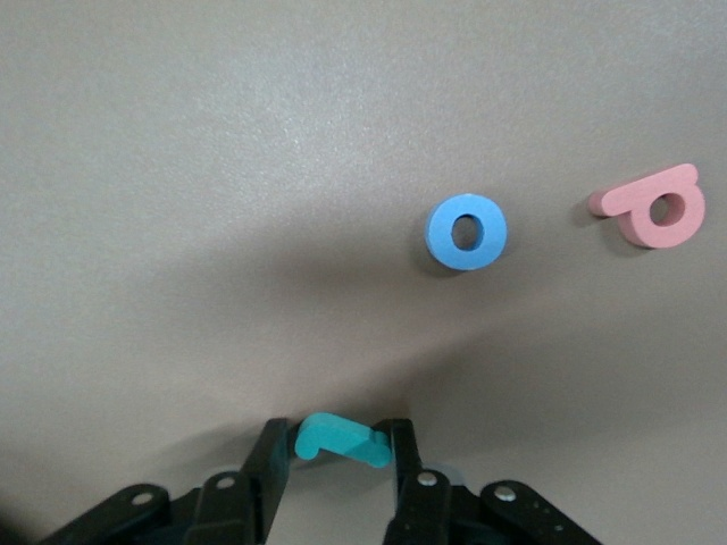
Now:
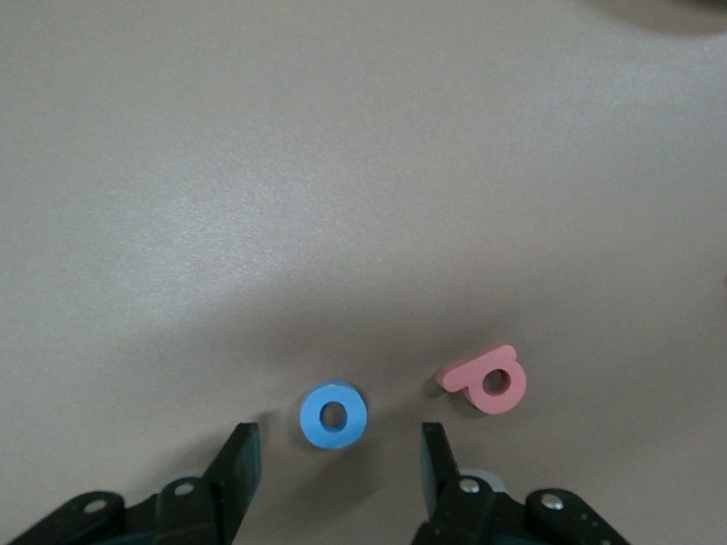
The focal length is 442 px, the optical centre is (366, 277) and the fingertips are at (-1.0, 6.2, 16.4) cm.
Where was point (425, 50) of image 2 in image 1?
out of view
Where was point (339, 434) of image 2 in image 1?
[473, 253]
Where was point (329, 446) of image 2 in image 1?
[461, 267]
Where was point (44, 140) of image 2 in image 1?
out of view
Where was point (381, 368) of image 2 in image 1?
[523, 186]
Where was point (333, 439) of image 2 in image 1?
[466, 260]
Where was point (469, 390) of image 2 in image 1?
[632, 215]
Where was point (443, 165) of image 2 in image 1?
out of view
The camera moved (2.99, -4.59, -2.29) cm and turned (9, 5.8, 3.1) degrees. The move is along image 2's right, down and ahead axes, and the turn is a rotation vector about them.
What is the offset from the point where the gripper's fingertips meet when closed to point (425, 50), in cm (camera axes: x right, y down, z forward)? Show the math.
Match in image 1: out of view, so can't triangulate
Depth by eye ≈ 18.0 cm
Right of the camera = (x − centre x) × depth / focal length = (425 − 366) × 18.0 / 442 = 2.4 cm
Down from the camera = (y − centre y) × depth / focal length = (50 − 277) × 18.0 / 442 = -9.2 cm
Offset = (right, down, depth) − fingertips = (2.4, -9.2, 18.0) − (-1.0, 6.2, 16.4) = (3.4, -15.4, 1.6) cm
Between the fingers? no
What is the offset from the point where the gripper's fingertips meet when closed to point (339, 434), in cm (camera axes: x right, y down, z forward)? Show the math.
Match in image 1: (473, 253)
Lens distortion: small
Corrected for the turn = (473, 253) rotated by (-9, -5.8, -3.1) degrees = (427, 318)
Parallax in y = 318 − 434 = -116 px
Pixels from centre = 318 − 277 = 41 px
Depth = (focal length × move down − pixels from centre × move ahead) / parallax = (442 × (-4.59) − 41 × (-2.29)) / (-116) = (-2028.78 − (-93.89)) / (-116) = -1934.89 / (-116) = 16.7 cm
Right of the camera = (x − centre x) × depth / focal length = (339 − 366) × 16.7 / 442 = -1.0 cm
Down from the camera = (y − centre y) × depth / focal length = (434 − 277) × 16.7 / 442 = 5.9 cm
Offset = (right, down, depth) − fingertips = (-1.0, 5.9, 16.7) − (-1.0, 6.2, 16.4) = (0.0, -0.3, 0.3) cm
Between the fingers? yes
